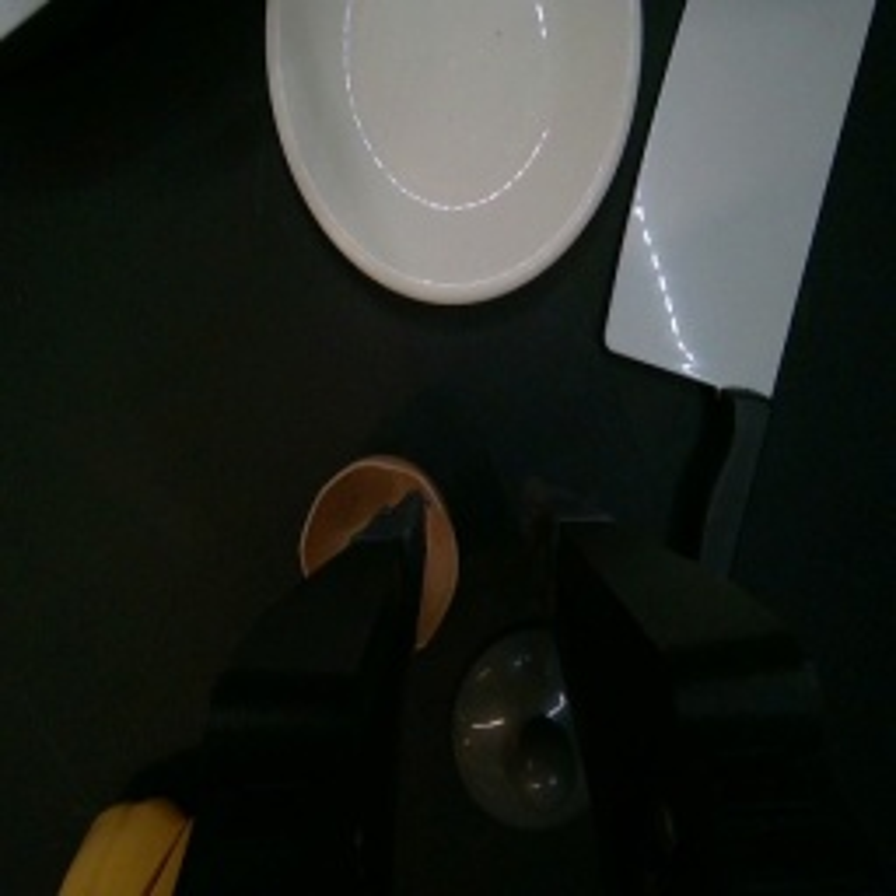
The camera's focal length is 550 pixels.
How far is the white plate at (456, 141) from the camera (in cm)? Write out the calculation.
Actual size: about 9.4 cm
Opposite edges: (285, 152), (617, 152)
Apparent size = 617 - 285 = 332 px
Depth = focal length * actual size / apparent size = 550 * 9.4 / 332 = 15.6 cm
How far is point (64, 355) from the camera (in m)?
0.17
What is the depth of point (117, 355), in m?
0.17
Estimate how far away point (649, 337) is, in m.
0.17
